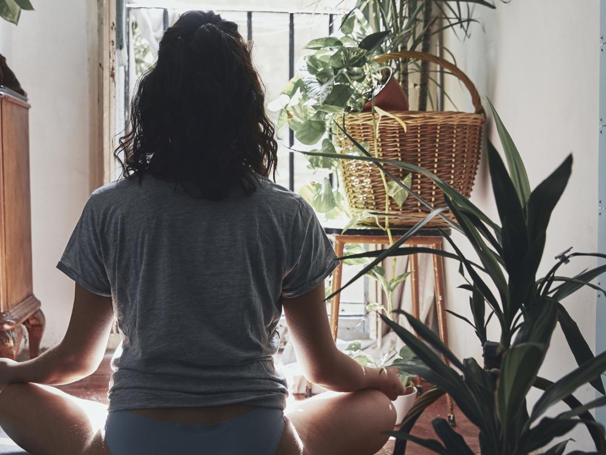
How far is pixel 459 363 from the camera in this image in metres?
1.25

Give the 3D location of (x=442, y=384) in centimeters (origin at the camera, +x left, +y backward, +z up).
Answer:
(-20, -121, -23)

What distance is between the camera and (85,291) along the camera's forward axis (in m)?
1.61

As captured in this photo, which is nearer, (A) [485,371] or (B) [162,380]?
(A) [485,371]

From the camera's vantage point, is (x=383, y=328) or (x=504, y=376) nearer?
(x=504, y=376)

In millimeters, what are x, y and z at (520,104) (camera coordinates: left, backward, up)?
(-595, -2280, 339)

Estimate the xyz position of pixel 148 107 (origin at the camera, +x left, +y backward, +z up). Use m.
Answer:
(0.29, -1.50, 0.23)

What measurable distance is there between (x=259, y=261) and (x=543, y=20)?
1.09 m

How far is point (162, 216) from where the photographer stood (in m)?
1.46

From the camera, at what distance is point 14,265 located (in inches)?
99.5

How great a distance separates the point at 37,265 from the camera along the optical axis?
10.2 ft

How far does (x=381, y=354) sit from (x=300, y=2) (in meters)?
1.51

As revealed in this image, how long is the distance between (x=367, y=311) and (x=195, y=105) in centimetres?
201

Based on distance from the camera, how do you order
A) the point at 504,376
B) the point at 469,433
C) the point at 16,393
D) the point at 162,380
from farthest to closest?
the point at 469,433, the point at 16,393, the point at 162,380, the point at 504,376

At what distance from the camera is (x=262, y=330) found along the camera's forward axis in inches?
60.9

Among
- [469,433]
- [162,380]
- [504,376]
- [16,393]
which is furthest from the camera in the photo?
[469,433]

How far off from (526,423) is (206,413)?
59 cm

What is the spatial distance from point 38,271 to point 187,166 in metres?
1.86

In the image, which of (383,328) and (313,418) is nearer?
(313,418)

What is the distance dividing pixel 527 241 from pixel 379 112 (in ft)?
3.58

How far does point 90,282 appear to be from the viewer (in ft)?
5.15

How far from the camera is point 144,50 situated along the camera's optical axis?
10.9ft

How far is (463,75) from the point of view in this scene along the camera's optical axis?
2359 mm
